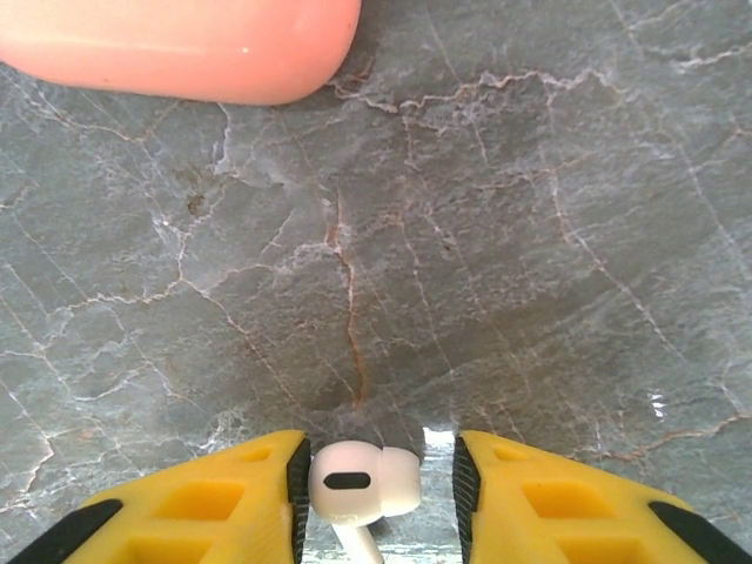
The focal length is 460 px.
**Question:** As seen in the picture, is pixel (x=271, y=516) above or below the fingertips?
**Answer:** Below.

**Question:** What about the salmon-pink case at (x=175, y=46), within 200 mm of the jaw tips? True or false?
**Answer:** True.

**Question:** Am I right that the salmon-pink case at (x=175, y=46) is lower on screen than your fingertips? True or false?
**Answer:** False.

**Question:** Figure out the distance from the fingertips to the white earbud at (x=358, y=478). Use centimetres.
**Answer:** 1.1 cm.

